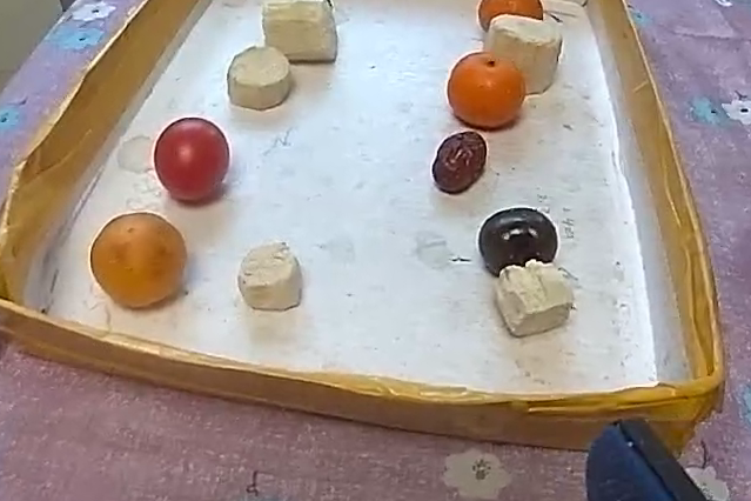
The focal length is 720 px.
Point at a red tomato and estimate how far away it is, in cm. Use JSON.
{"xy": [190, 159], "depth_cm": 27.0}
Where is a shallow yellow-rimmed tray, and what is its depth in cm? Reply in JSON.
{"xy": [356, 398], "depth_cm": 18.5}
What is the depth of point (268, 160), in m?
0.302
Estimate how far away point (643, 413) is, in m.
0.171
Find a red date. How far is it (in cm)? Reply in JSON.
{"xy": [458, 162], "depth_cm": 28.0}
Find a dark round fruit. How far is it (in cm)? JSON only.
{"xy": [515, 239], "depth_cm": 24.1}
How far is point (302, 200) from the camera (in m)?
0.283
